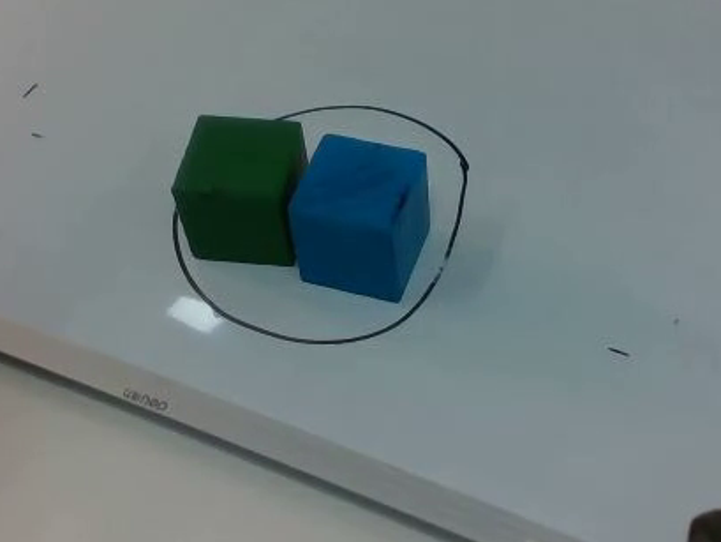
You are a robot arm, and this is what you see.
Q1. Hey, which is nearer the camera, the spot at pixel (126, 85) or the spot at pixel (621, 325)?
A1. The spot at pixel (621, 325).

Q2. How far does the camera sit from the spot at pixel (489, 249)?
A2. 0.509 m.

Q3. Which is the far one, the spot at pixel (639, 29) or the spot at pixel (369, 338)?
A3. The spot at pixel (639, 29).

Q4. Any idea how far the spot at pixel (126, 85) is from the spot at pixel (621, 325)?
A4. 0.310 m.

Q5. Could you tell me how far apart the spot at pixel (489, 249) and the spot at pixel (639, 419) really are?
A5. 0.111 m.

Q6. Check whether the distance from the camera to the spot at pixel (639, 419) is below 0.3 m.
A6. Nope.

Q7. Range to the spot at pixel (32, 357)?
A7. 0.488 m.

